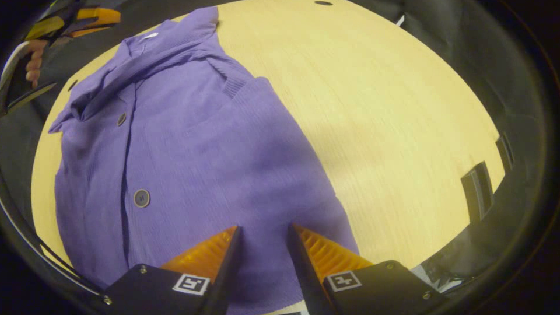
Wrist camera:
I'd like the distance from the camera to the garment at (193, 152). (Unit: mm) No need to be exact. 154
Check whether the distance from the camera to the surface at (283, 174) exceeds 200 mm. No.
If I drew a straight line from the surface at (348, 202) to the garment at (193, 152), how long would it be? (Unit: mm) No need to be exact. 139
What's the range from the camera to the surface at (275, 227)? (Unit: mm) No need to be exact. 127
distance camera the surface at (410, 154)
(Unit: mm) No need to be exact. 150
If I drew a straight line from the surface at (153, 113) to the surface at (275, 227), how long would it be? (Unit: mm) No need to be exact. 194
